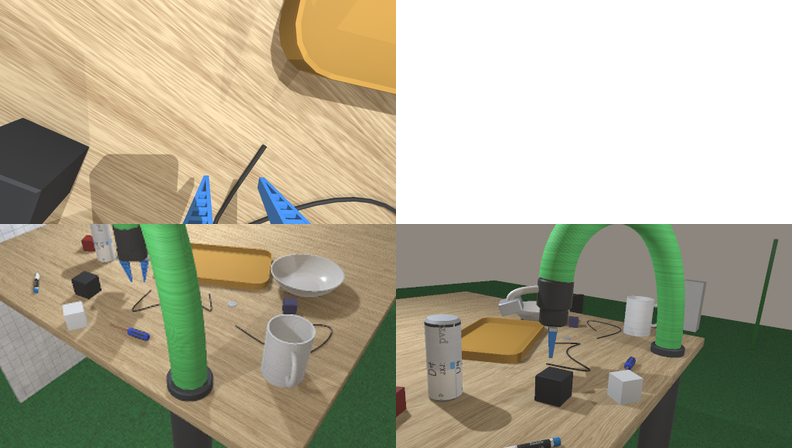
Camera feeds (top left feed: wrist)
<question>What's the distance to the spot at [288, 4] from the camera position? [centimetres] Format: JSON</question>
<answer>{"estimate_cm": 10.5}</answer>
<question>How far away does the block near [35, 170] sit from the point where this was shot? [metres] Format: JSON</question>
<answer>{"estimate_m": 0.101}</answer>
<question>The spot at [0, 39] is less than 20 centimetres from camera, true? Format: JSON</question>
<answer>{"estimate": true}</answer>
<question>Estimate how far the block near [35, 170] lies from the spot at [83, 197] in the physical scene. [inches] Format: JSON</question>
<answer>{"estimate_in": 2.6}</answer>
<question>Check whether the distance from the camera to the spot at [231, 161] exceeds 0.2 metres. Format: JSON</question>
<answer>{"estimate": false}</answer>
